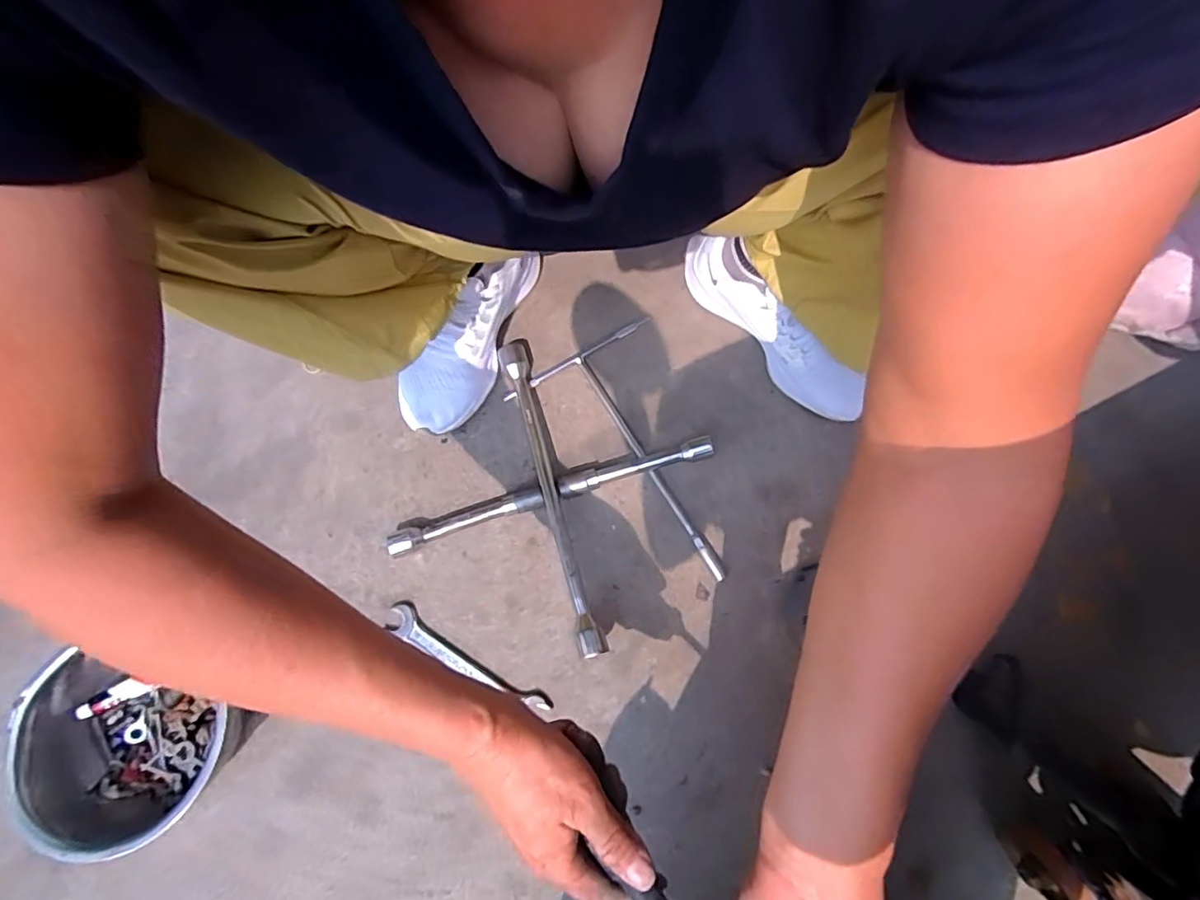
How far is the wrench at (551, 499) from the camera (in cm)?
59.2
